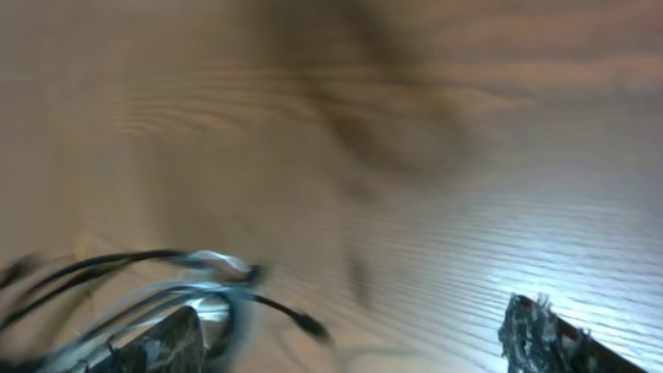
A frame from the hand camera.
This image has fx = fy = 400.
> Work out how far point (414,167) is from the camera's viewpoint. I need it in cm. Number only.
27.4
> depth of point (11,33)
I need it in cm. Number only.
80.8
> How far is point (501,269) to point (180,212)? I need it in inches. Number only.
16.7
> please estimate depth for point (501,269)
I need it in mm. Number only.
242
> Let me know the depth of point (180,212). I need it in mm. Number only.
534
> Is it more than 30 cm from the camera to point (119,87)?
Yes
